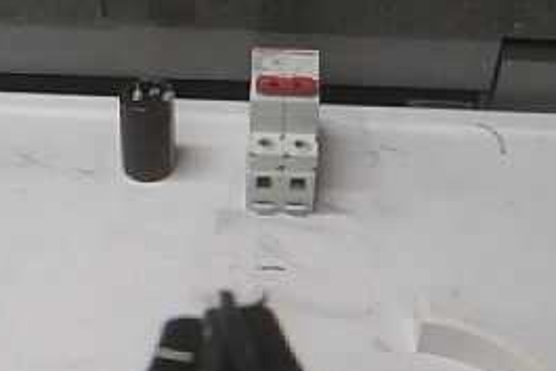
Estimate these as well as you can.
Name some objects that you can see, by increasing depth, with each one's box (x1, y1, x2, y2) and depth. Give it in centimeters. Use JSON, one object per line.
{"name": "white circuit breaker", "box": [245, 48, 321, 216], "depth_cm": 52.4}
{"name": "black cylinder", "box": [117, 80, 176, 182], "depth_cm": 53.6}

